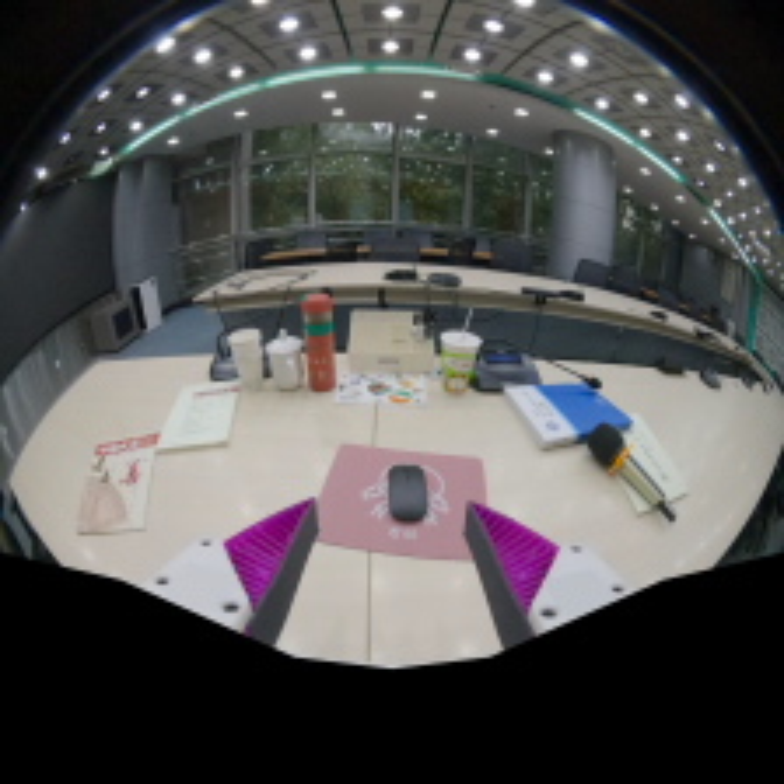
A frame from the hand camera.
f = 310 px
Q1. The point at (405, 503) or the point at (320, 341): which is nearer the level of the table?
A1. The point at (405, 503)

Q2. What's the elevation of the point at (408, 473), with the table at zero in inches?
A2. About 0.9 inches

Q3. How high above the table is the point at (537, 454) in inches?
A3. About 0.0 inches

